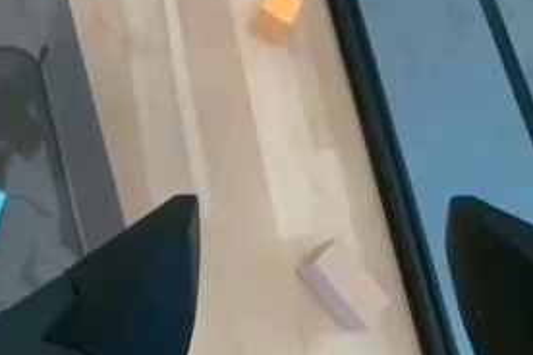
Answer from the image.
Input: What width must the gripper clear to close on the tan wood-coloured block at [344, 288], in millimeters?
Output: About 37 mm.
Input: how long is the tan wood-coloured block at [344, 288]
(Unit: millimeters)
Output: About 69 mm.
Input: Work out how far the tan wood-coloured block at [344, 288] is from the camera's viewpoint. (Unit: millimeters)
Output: About 454 mm.
